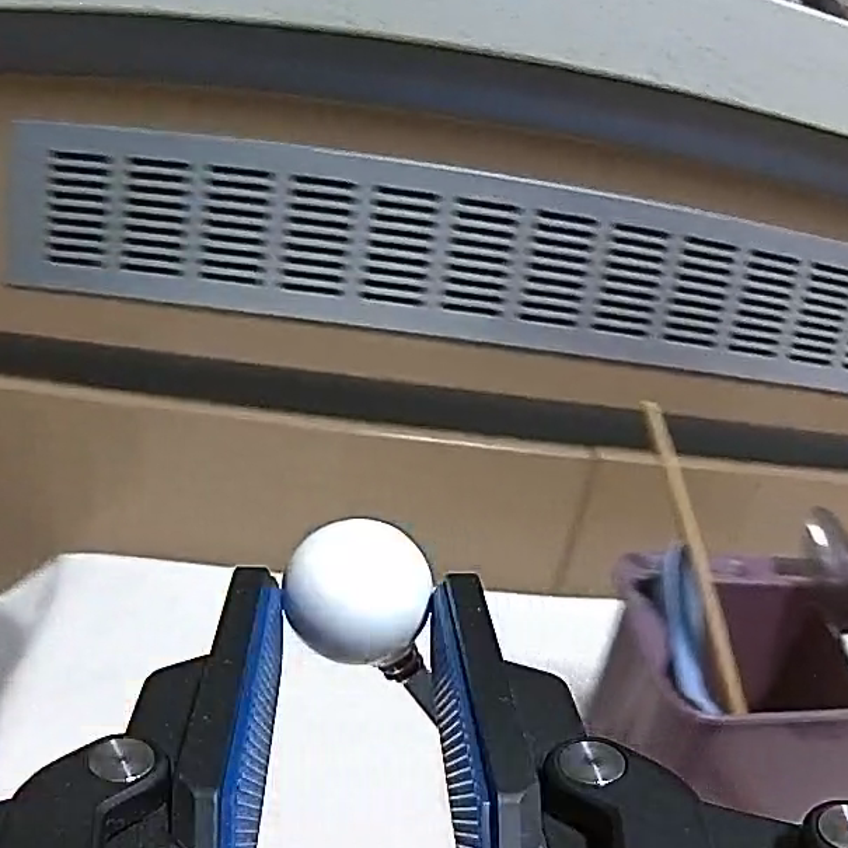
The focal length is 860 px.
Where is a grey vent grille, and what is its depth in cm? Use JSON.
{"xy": [133, 215], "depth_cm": 38.2}
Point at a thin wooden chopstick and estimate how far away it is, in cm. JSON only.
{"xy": [701, 569], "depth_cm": 28.3}
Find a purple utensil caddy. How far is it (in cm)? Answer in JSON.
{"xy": [810, 740], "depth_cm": 24.0}
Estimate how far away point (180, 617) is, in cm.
40.3
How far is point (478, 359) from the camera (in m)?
0.407
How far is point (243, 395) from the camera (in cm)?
42.4
